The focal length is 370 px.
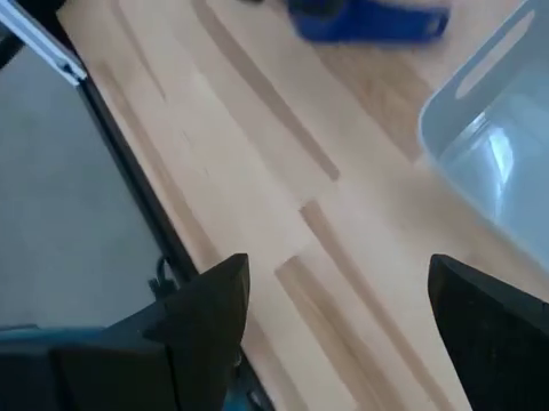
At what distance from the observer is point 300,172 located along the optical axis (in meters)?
0.292

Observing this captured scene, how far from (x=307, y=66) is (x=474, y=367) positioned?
0.889 feet

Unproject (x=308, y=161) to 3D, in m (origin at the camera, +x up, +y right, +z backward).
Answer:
(0.034, 0.027, -0.291)

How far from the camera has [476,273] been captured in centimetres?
8.8

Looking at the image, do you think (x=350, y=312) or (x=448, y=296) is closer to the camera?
(x=448, y=296)

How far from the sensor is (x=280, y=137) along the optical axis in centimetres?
30.4

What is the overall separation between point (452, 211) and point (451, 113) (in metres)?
0.070

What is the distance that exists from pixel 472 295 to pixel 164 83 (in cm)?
34.8

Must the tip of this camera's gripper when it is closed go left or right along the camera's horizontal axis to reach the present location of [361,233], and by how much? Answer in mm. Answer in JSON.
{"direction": "right", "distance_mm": 43}

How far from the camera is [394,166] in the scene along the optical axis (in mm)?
264

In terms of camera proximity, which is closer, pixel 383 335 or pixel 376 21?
pixel 383 335

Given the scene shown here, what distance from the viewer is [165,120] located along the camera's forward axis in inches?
14.04

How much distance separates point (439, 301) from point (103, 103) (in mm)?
389

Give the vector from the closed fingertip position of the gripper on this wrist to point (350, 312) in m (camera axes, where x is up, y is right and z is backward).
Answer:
(-0.056, 0.034, -0.153)

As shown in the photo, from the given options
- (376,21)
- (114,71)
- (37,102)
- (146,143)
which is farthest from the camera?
(37,102)

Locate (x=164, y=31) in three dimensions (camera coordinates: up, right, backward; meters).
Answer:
(0.170, -0.106, -0.375)

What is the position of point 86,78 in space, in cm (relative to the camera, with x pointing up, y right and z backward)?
(13.3, -19.5, -40.9)

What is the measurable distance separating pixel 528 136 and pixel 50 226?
1.408ft

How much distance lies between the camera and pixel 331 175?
282mm

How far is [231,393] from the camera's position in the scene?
0.284 meters

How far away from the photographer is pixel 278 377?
0.899ft

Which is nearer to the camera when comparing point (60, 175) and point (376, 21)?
point (376, 21)

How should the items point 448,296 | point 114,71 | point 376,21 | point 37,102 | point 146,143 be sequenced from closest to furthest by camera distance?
1. point 448,296
2. point 376,21
3. point 146,143
4. point 114,71
5. point 37,102

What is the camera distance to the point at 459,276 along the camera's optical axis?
0.280ft

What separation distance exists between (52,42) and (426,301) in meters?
0.426

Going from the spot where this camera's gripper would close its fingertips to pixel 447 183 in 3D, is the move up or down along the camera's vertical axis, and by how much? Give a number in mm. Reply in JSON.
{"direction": "up", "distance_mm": 34}

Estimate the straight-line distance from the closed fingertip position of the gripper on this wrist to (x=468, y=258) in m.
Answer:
0.167
